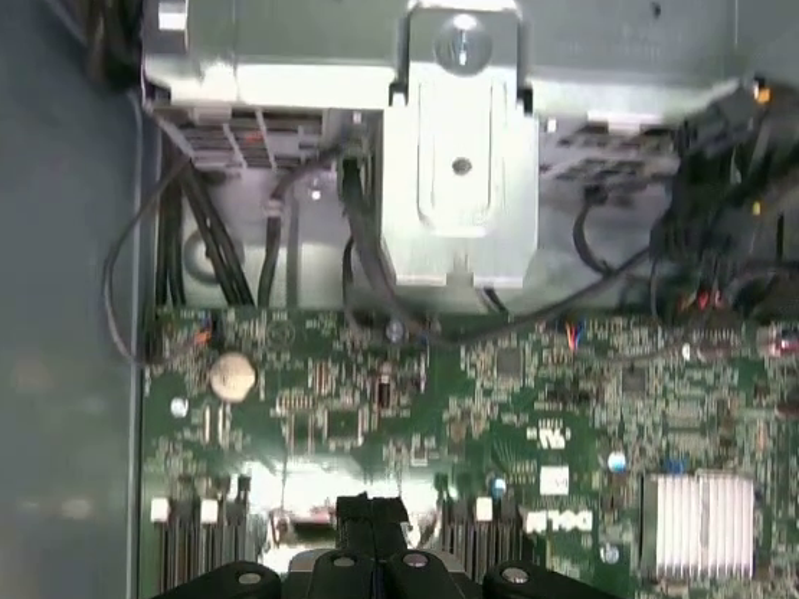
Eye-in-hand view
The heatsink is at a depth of 25.2 cm.
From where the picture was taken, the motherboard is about 25.2 cm away.
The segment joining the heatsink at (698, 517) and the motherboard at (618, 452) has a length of 4.7 cm.
